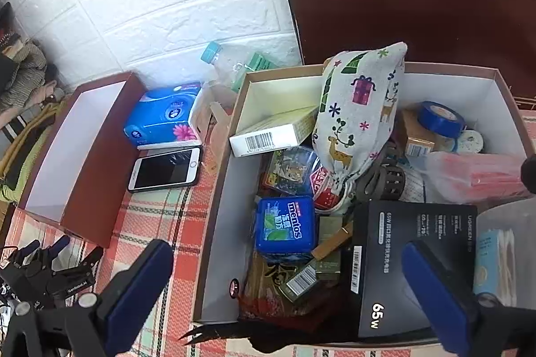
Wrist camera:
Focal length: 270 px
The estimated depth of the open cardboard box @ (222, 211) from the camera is 24 cm.
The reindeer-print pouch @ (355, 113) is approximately 7 cm in width.
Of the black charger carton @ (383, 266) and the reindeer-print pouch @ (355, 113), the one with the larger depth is the reindeer-print pouch.
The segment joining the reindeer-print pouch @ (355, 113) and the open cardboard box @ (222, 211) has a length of 14 cm.
